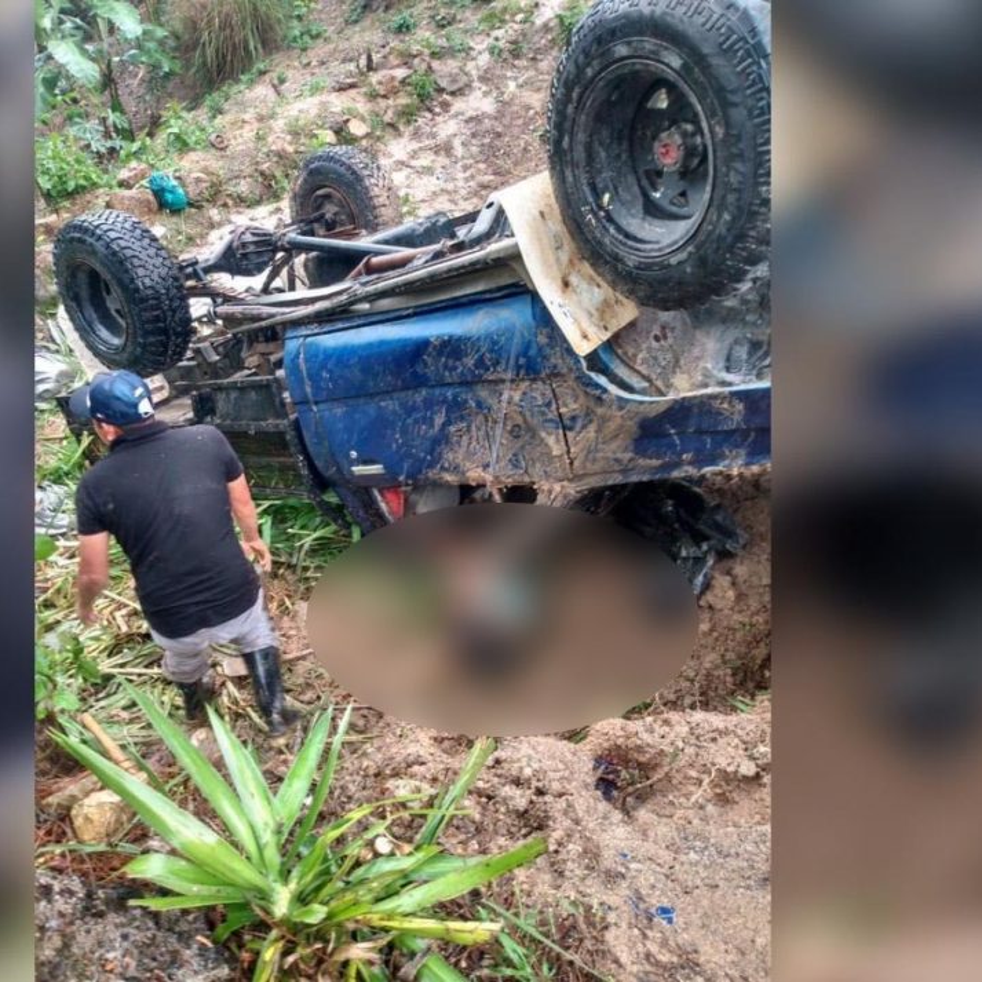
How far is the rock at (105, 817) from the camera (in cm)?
229.3
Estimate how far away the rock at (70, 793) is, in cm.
243.8
